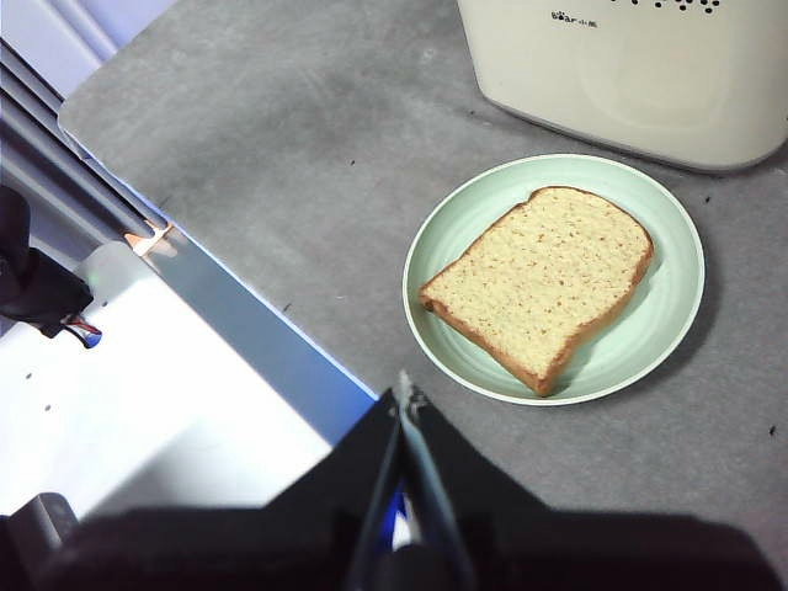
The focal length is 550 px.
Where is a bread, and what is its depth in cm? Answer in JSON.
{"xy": [550, 273], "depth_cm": 37.5}
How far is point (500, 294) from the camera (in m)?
0.38
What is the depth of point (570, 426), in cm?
34.5
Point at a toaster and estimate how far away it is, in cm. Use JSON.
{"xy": [671, 80], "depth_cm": 33.6}
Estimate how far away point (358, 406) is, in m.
0.40
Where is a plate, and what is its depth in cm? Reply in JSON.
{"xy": [635, 344], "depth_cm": 35.1}
